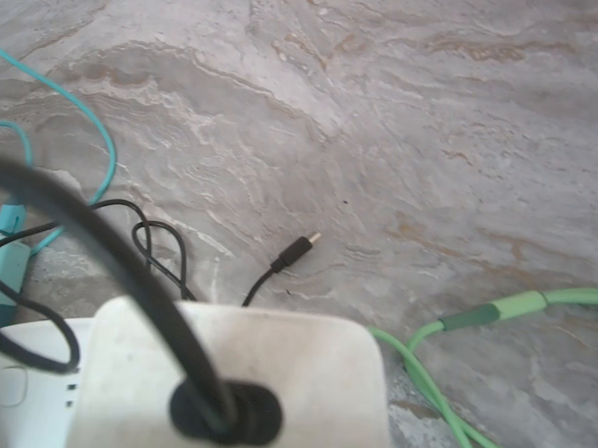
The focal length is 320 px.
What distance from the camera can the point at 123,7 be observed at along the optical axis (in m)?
0.22

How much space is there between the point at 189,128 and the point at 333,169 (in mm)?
90

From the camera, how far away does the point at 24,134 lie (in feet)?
0.59

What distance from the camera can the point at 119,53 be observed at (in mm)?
205

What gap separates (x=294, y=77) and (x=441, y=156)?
0.310 feet

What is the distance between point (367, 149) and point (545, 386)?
0.13m

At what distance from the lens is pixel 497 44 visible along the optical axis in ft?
0.75

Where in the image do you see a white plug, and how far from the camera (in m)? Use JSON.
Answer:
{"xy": [232, 401], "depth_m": 0.052}

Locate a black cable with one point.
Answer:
(52, 202)

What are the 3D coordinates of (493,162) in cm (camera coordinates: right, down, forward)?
(9.8, -3.1, 20.7)

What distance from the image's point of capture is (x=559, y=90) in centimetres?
22.2

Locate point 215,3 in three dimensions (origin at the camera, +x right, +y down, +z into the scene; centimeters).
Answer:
(-6.0, -14.8, 22.3)

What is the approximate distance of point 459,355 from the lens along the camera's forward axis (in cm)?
17.7

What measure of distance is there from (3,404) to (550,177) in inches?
11.26

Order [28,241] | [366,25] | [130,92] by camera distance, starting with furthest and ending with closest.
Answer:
[366,25] > [130,92] > [28,241]

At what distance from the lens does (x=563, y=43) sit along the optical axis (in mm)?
232

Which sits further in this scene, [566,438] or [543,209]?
[543,209]

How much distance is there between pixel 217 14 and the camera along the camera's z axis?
0.22 metres

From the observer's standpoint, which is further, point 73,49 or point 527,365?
point 73,49
